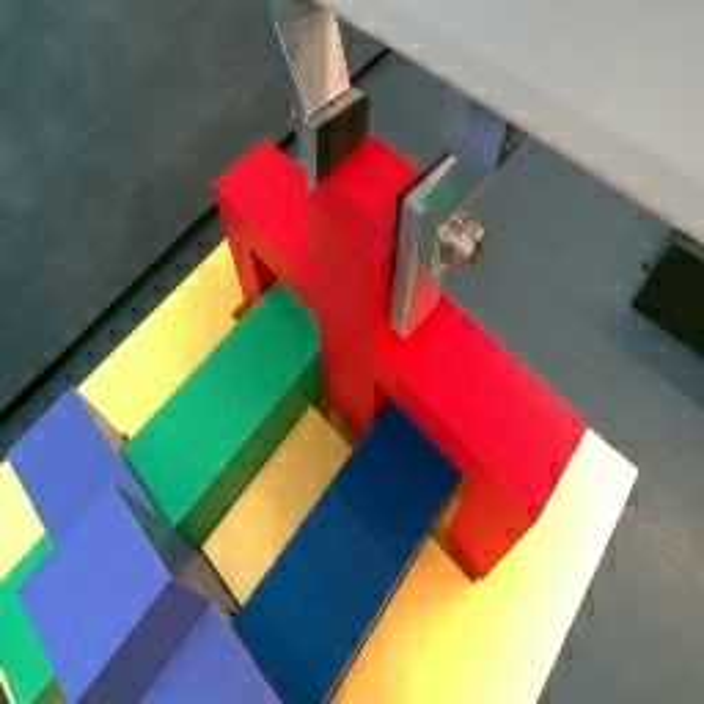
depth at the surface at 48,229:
0.28m
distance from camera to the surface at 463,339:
0.15m
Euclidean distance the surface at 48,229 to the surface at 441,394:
0.28m
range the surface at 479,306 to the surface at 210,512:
0.20m
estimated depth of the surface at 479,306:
0.30m
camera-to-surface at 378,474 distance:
0.17m
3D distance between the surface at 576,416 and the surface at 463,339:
0.04m
